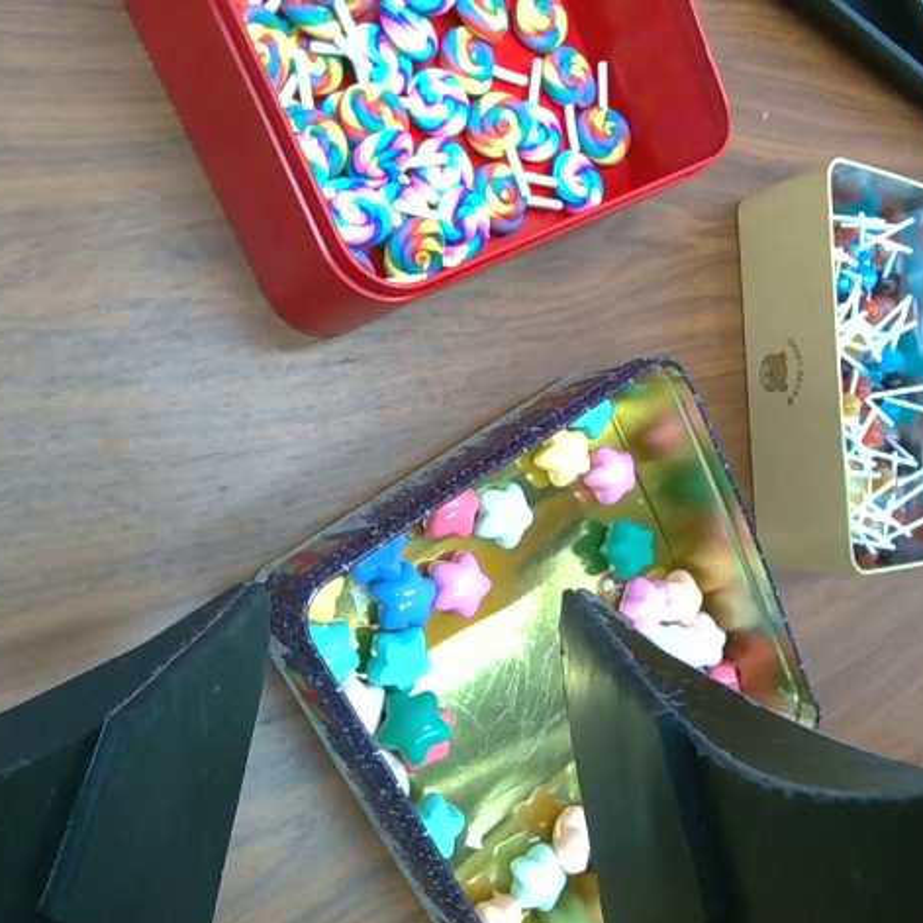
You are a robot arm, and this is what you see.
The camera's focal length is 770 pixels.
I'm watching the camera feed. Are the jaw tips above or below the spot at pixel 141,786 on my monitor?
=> Above.
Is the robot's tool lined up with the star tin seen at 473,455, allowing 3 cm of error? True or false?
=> False
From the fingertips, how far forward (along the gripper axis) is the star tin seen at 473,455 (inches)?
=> Approximately 3.7 in.
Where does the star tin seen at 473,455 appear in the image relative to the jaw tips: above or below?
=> Above.
